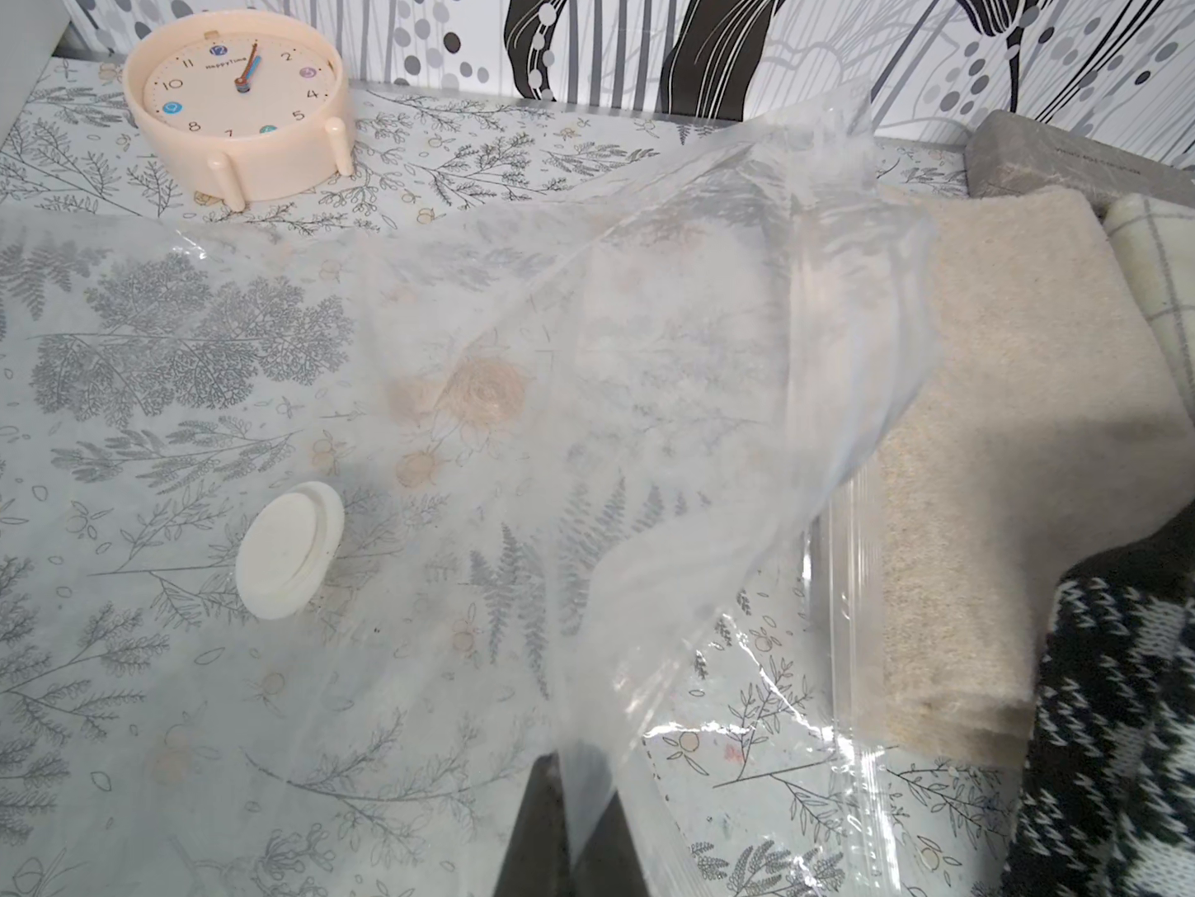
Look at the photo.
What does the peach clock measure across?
12.1 cm
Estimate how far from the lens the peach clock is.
33.9 cm
